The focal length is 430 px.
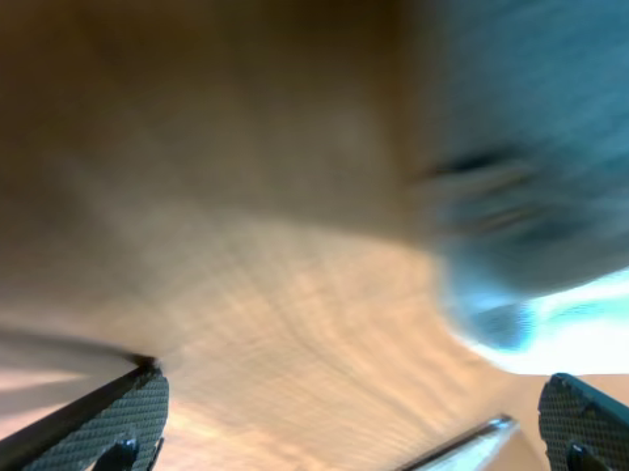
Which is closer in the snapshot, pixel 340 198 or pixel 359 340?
pixel 340 198

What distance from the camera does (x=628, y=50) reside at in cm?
6.7

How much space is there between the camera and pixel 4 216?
0.054 metres

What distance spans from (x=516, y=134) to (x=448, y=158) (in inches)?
0.56

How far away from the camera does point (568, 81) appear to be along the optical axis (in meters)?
0.069

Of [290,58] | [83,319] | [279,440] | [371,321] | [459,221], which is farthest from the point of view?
[279,440]

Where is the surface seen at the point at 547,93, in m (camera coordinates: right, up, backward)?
(0.041, 0.025, -0.071)

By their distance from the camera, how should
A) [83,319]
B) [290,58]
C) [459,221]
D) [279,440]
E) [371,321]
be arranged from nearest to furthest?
[290,58] → [83,319] → [459,221] → [371,321] → [279,440]

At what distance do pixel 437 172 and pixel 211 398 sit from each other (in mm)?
88

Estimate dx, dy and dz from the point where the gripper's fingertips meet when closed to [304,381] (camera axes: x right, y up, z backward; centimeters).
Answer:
(-1.1, -1.5, -4.7)

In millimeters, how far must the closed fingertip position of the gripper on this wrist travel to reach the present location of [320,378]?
54

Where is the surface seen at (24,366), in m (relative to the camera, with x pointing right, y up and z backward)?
(-0.050, -0.023, -0.077)

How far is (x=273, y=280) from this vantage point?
0.085m

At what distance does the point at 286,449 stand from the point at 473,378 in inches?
5.00

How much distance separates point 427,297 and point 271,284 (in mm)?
58

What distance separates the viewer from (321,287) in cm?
9.6

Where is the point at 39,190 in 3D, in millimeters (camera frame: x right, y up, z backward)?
(-32, 5, -52)

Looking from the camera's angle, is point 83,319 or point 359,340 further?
point 359,340

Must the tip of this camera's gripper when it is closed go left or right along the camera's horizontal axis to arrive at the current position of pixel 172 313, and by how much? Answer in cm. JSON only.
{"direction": "left", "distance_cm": 3.4}

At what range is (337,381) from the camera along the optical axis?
0.156 meters

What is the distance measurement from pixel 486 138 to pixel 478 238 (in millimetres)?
34

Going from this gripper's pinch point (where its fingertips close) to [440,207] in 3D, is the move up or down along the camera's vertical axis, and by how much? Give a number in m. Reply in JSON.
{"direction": "up", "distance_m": 0.040}

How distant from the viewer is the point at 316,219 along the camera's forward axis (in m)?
0.076

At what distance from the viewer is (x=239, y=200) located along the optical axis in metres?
0.065

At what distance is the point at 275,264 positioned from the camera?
3.22 inches

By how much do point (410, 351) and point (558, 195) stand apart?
0.297 ft

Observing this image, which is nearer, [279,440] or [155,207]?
[155,207]
